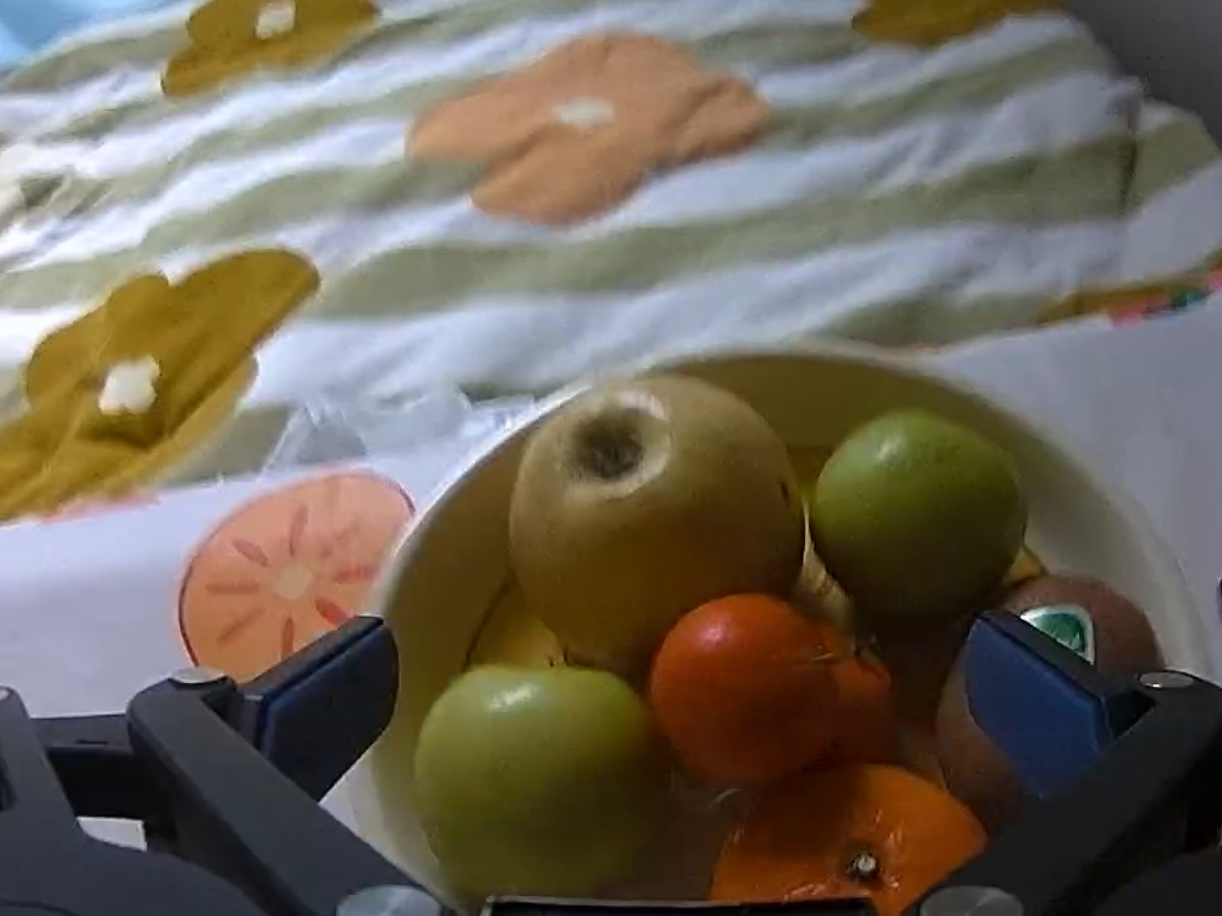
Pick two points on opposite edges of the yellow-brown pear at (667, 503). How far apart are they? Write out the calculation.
Actual size: about 7.2 cm
Endpoints: (516, 590), (779, 439)
Size in pixels = sqrt((779 - 516)^2 + (590 - 439)^2) = 303 px
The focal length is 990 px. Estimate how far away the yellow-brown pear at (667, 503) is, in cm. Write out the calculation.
Distance from the camera = focal length * actual size / size in pixels = 990 * 7.2 / 303 = 23.5 cm
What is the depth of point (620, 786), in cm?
18.4
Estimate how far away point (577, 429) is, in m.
0.227
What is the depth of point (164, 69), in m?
0.966
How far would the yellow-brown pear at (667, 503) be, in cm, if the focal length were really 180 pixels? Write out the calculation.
Distance from the camera = focal length * actual size / size in pixels = 180 * 7.2 / 303 = 4.3 cm
